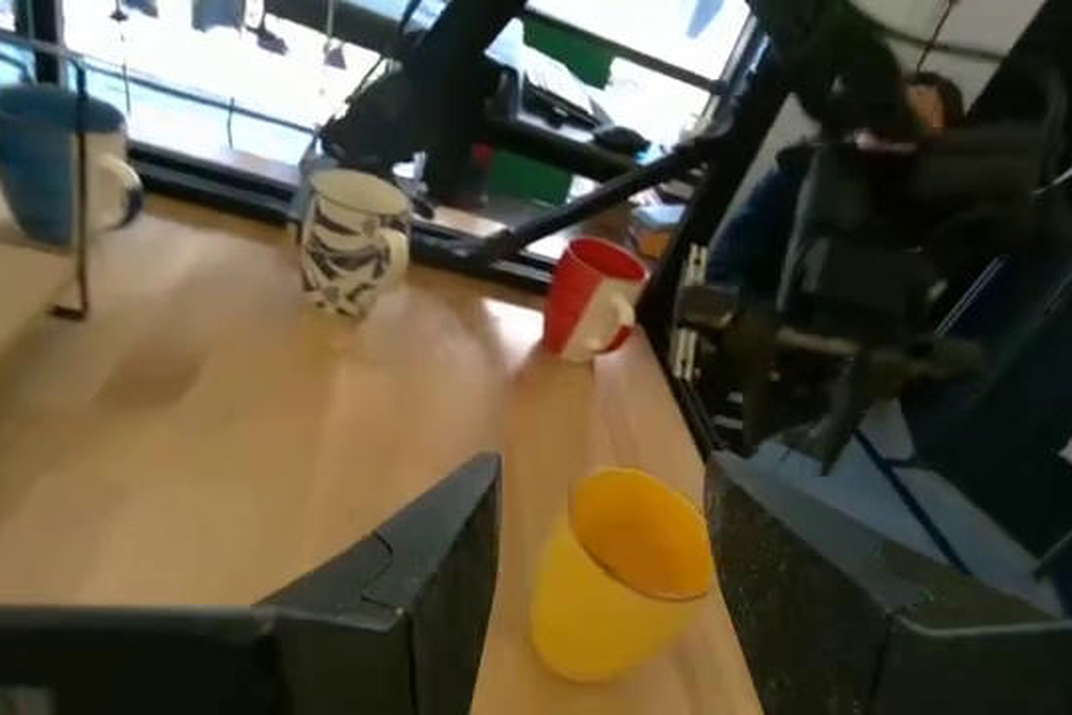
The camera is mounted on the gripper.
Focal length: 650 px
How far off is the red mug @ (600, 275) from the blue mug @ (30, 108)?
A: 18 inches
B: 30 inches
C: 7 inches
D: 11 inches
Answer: A
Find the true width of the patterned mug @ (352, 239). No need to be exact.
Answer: 4 inches.
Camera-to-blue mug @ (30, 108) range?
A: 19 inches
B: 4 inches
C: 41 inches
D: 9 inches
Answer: A
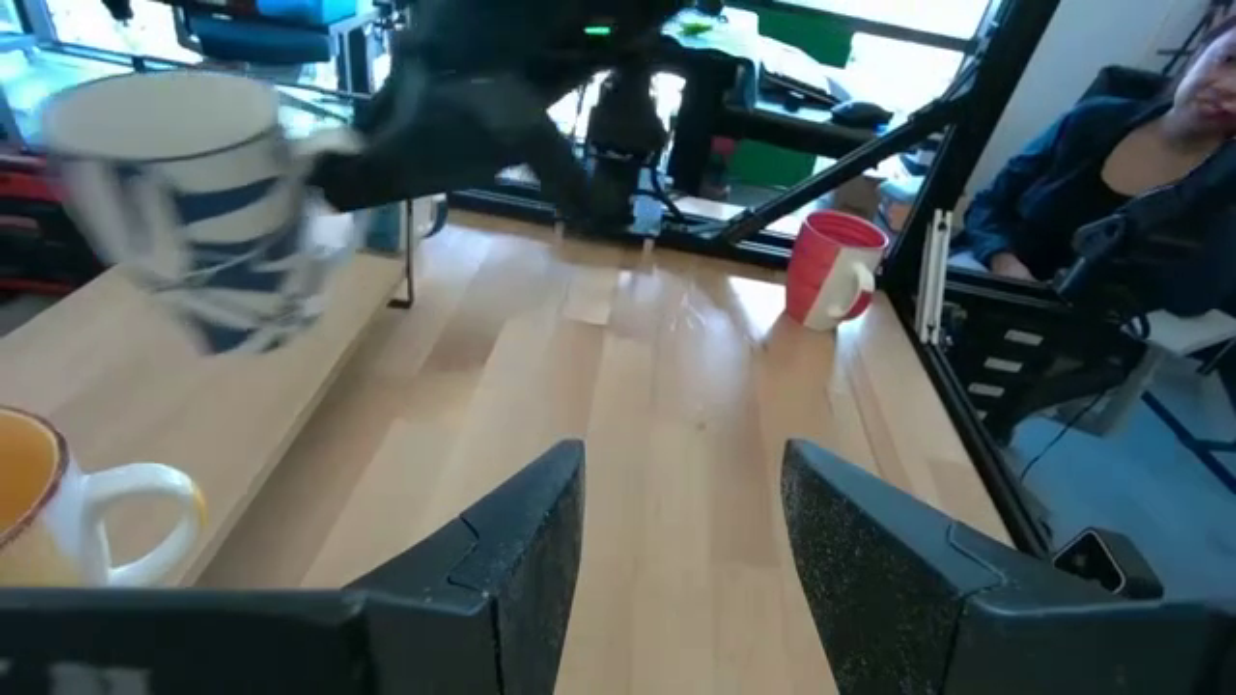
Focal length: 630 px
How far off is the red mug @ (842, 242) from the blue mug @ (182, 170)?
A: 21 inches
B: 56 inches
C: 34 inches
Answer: A
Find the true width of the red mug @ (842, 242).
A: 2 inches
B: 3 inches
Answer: B
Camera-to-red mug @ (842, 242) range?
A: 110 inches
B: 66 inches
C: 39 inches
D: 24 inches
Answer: D
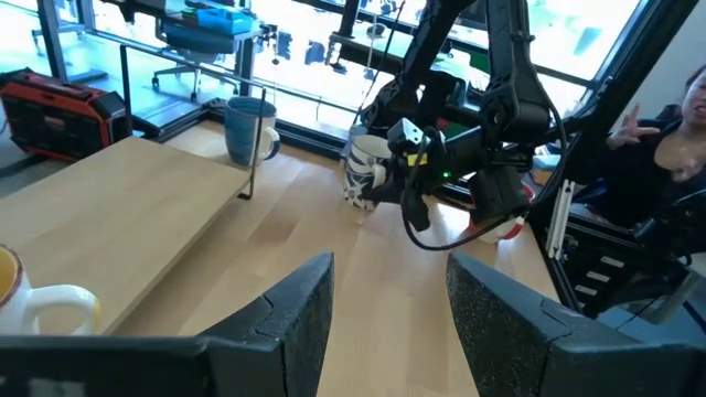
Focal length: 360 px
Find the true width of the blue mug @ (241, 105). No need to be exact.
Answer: 3 inches.
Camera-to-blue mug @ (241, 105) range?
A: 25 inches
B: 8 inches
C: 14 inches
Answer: A
